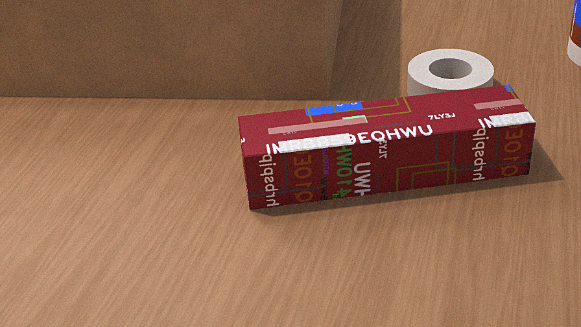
What's the straight distance from the point at (358,121) over to the box seen at (385,146)?
A: 6 millimetres B: 12 millimetres C: 26 millimetres
C
What's the distance from my viewpoint to the box seen at (385,146)?
A: 497 millimetres B: 836 millimetres
A
What's the camera's distance to the point at (358,121)?
A: 291 millimetres B: 165 millimetres C: 512 millimetres
C
